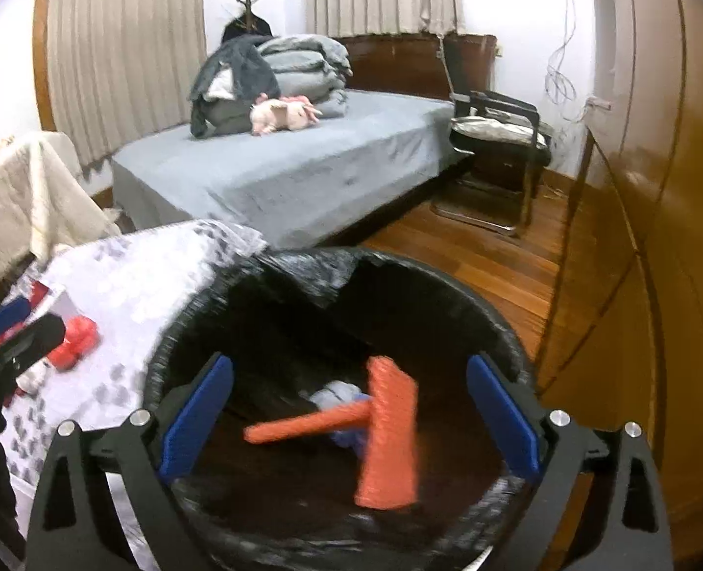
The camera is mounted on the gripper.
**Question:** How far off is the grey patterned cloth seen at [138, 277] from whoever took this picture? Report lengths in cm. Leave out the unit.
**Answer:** 35.8

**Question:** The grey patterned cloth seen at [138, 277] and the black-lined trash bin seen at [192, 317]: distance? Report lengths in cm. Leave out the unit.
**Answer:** 18.5

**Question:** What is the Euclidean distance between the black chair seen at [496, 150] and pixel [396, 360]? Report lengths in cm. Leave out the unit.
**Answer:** 117.2

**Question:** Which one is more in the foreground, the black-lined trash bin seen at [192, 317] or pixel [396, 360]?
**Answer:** black-lined trash bin seen at [192, 317]

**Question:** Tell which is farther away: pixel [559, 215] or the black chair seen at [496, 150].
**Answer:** pixel [559, 215]

